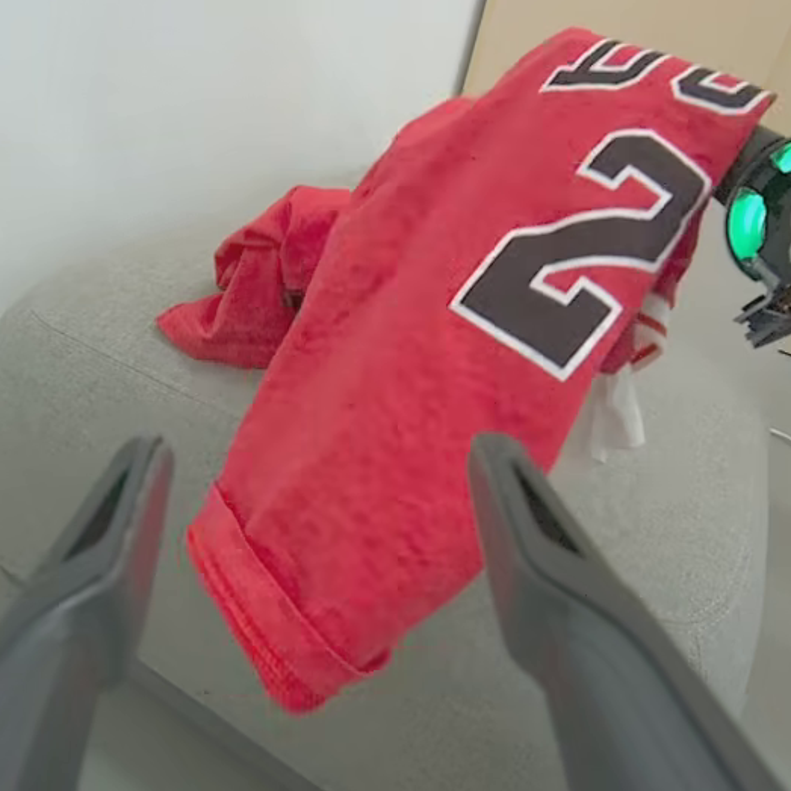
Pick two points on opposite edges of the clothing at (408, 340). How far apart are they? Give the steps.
Physical size ~ 24.1 cm
Endpoints: (202, 580), (656, 52)
Apparent size = sqrt((656 - 202)**2 + (580 - 52)**2) = 696 px
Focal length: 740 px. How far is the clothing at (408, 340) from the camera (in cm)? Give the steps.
Depth = focal length * physical size / apparent size = 740 * 24.1 / 696 = 25.6 cm
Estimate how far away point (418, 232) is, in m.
0.262
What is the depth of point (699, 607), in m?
0.398
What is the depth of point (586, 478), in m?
0.428
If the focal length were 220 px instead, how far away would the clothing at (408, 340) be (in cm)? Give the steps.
Depth = focal length * physical size / apparent size = 220 * 24.1 / 696 = 7.6 cm
